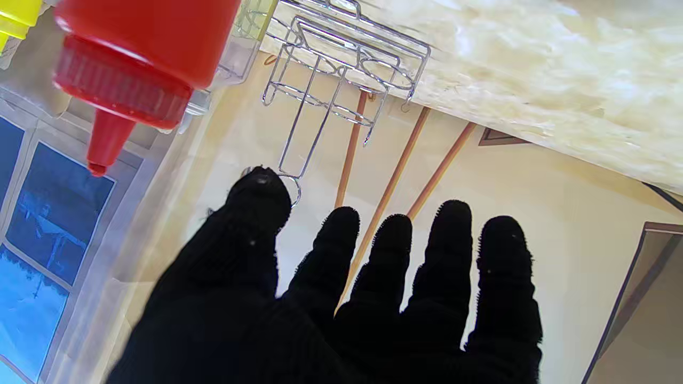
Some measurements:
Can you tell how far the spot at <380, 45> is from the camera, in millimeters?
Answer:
about 277mm
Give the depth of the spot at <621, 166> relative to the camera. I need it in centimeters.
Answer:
about 32.5cm
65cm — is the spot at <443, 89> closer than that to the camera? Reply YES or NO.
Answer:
YES
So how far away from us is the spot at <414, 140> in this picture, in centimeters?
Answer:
about 44.5cm
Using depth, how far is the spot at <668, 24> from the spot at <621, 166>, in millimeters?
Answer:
about 259mm
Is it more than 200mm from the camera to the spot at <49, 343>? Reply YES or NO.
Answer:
YES
